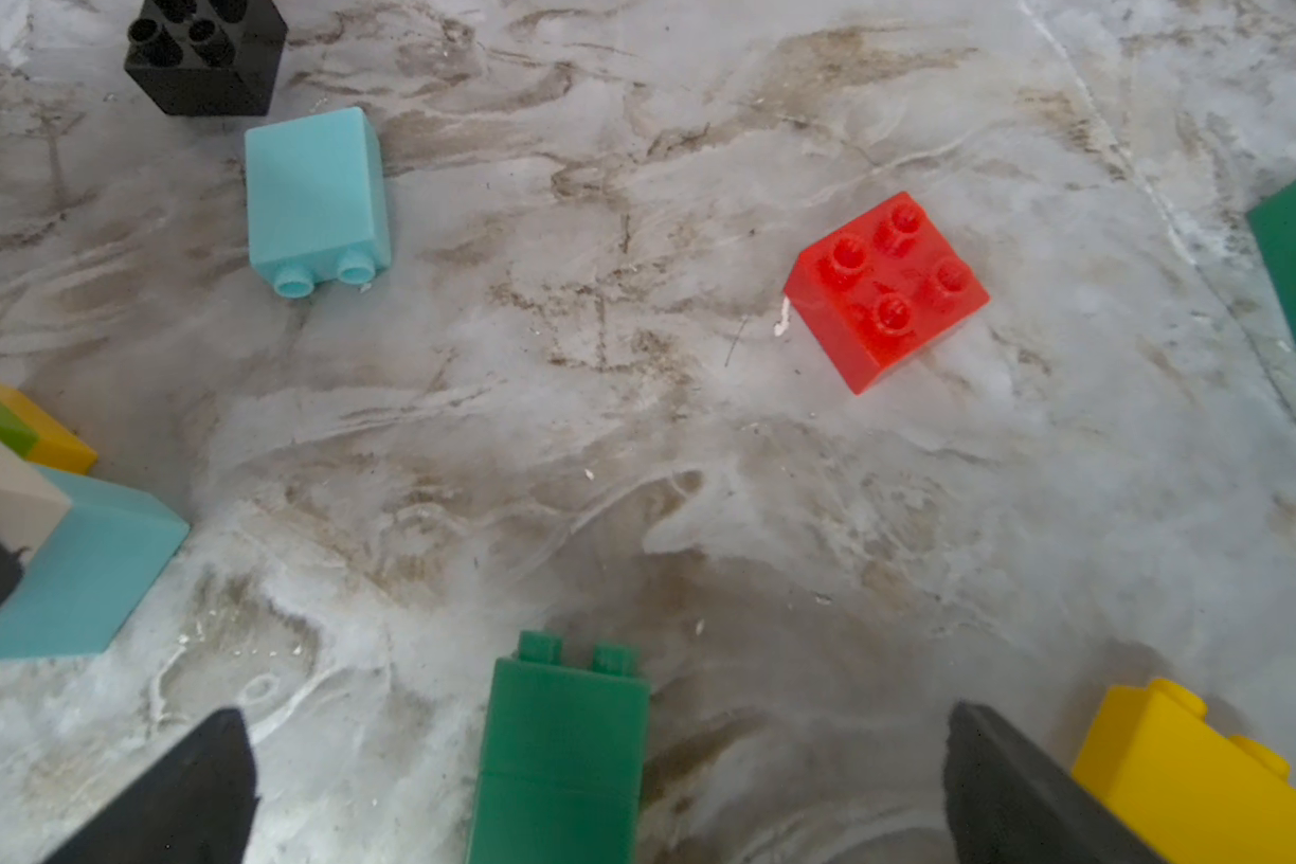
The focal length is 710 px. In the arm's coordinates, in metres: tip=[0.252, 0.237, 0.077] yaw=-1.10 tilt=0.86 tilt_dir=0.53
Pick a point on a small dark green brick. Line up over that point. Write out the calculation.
Small dark green brick: pixel (558, 787)
Spot straight below the gripper: (621, 720)
Offset right in the picture ≈ -0.012 m
Offset up in the picture ≈ -0.011 m
Picture right, in the arm's axes = (cos(yaw), sin(yaw)) = (cos(-1.10), sin(-1.10)) = (0.454, -0.891)
Picture up, in the arm's axes = (-sin(yaw), cos(yaw)) = (0.891, 0.454)
Move = offset right × picture right + offset up × picture up = -0.012 × (0.454, -0.891) + (-0.011) × (0.891, 0.454) = (-0.015, 0.006) m
Target = tip + move = (0.252, 0.237) + (-0.015, 0.006) = (0.237, 0.243) m
Distance to move = √((-0.015)² + 0.006²) = 0.016 m
Lined up already (within 0.02 m)? 0.016 < 0.02, so yes
